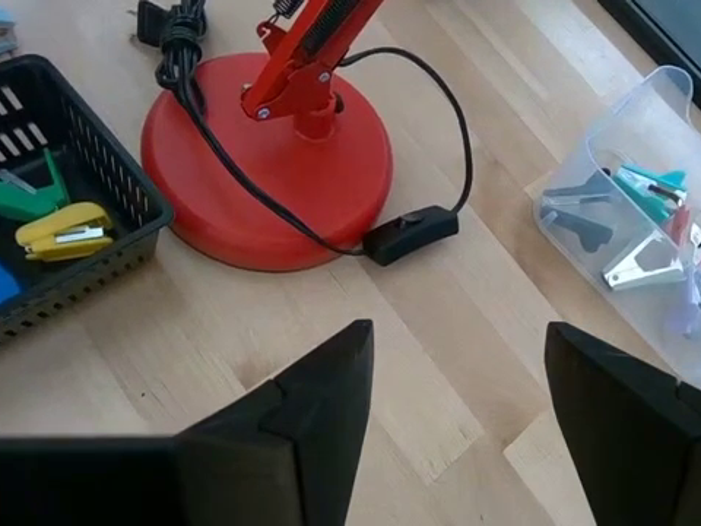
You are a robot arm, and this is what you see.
- distance, fingertips to the black basket near (24, 114): 11 in
